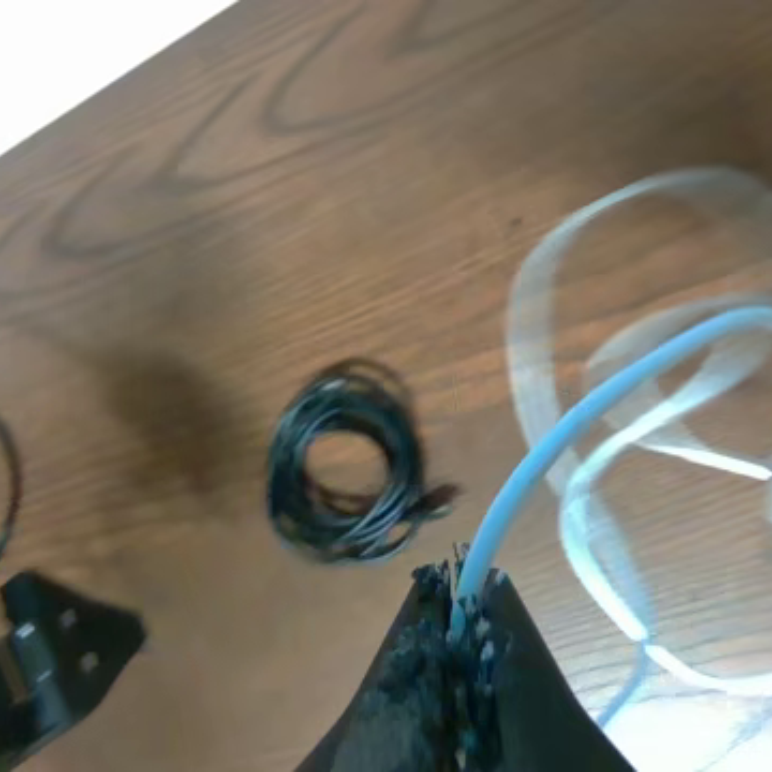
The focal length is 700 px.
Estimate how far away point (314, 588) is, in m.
0.42
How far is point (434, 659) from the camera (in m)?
0.07
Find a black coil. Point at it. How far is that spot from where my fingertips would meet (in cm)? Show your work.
Where the fingertips would meet: pixel (444, 638), depth ~ 9.5 cm
Black coil: pixel (346, 526), depth ~ 41.3 cm
Ahead = object depth - fingertip depth = 41.3 - 9.5 = 31.8 cm
Right of the fingertips ~ -5.9 cm
Down from the fingertips ~ 5.0 cm
Distance = sqrt(ahead**2 + right**2 + down**2) = sqrt(31.8**2 + (-5.9)**2 + 5.0**2) = 32.7 cm
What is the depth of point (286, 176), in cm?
46.7
